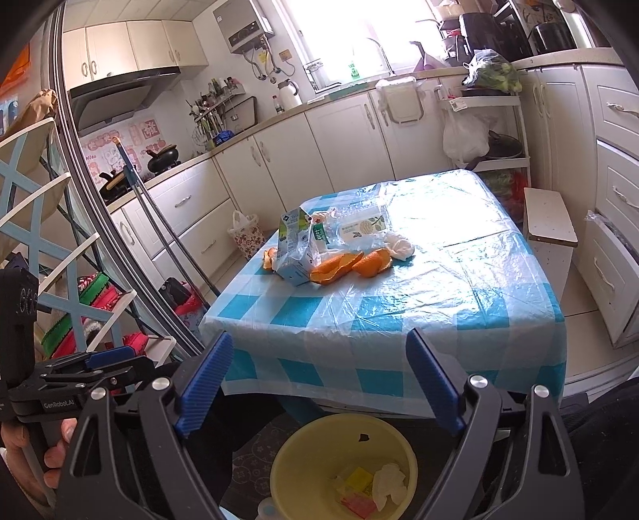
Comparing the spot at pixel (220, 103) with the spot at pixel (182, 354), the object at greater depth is the spot at pixel (220, 103).
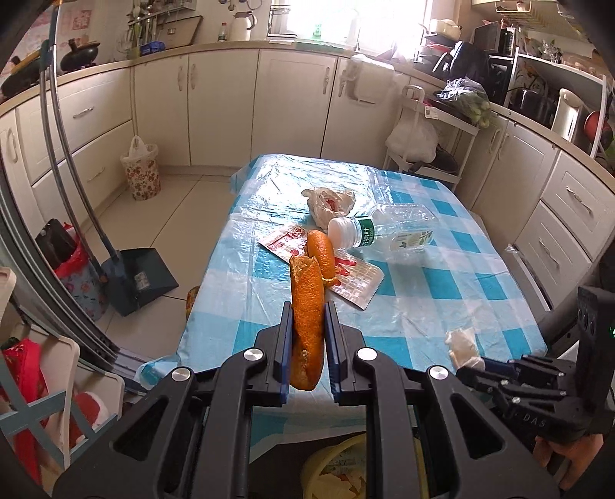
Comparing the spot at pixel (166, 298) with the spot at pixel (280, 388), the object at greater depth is the spot at pixel (166, 298).
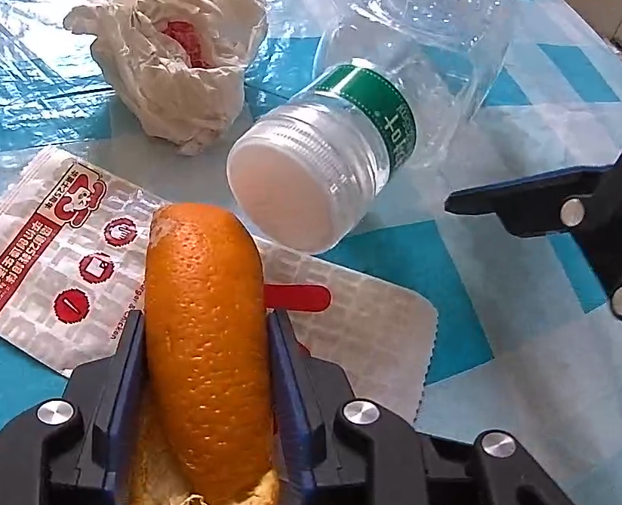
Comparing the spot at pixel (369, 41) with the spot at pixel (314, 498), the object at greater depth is the spot at pixel (369, 41).
